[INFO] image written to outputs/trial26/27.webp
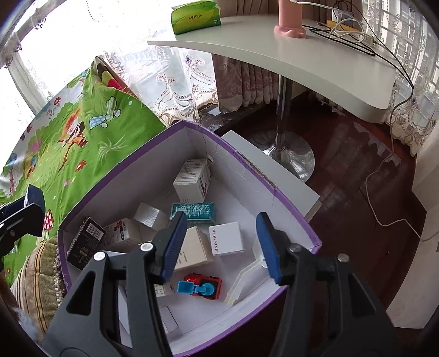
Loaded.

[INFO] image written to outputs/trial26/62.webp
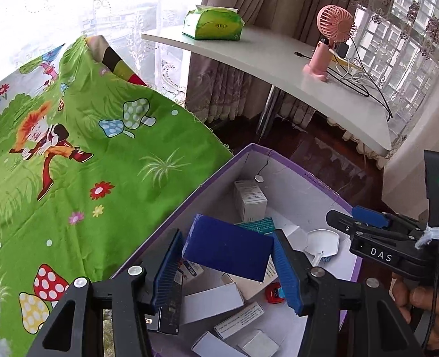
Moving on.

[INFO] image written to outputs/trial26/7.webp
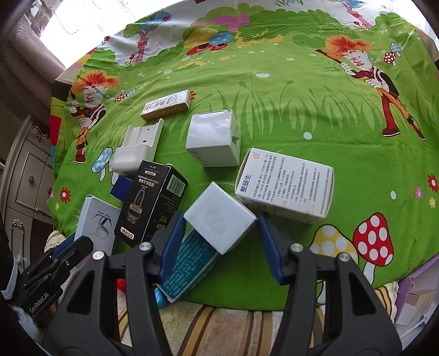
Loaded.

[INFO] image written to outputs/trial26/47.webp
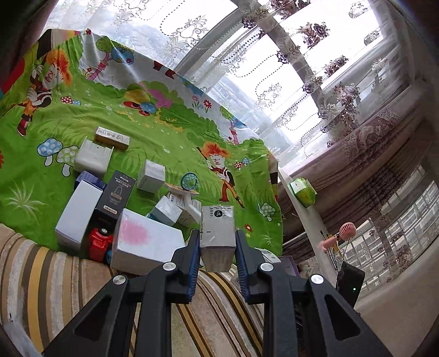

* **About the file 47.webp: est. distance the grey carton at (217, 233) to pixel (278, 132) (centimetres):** 89.7
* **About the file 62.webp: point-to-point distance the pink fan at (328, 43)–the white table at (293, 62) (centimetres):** 11.0
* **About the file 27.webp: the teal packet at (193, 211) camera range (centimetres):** 25.1
